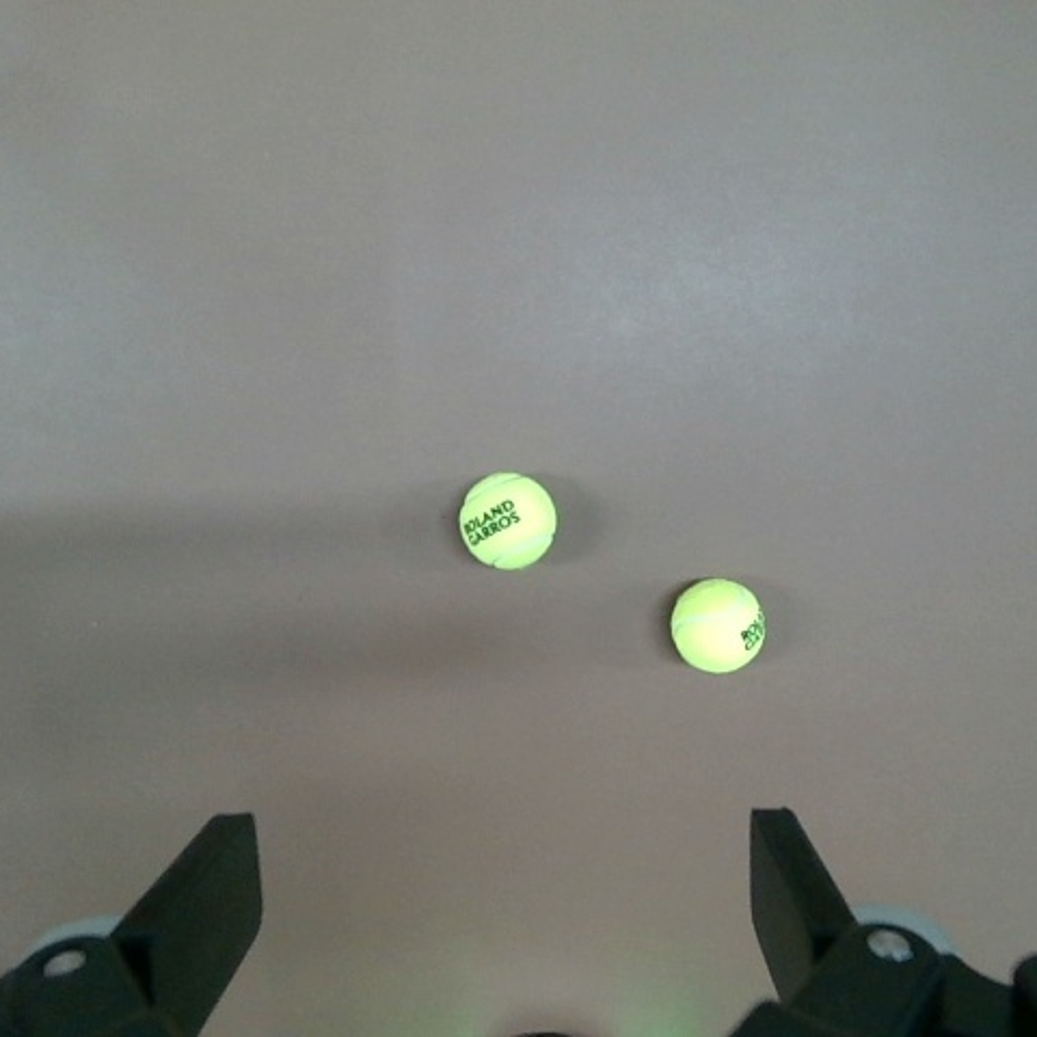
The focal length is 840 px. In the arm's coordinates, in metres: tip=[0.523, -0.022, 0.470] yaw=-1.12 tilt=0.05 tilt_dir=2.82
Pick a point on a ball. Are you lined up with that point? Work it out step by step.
Ball: at (508, 508)
Spot straight below the gripper: (561, 505)
Offset right in the image ≈ -0.036 m
Offset up in the image ≈ 0.005 m
Image right, in the arm's axes = (cos(yaw), sin(yaw)) = (cos(-1.12), sin(-1.12)) = (0.436, -0.900)
Image up, in the arm's axes = (-sin(yaw), cos(yaw)) = (0.900, 0.436)
Move = offset right × image right + offset up × image up = -0.036 × (0.436, -0.900) + 0.005 × (0.900, 0.436) = (-0.011, 0.035) m
Target = tip + move = (0.523, -0.022) + (-0.011, 0.035) = (0.512, 0.013) m
Length of the move = √((-0.011)² + 0.035²) = 0.037 m
Lined up (within 0.02 m)? 0.037 ≥ 0.02, so no
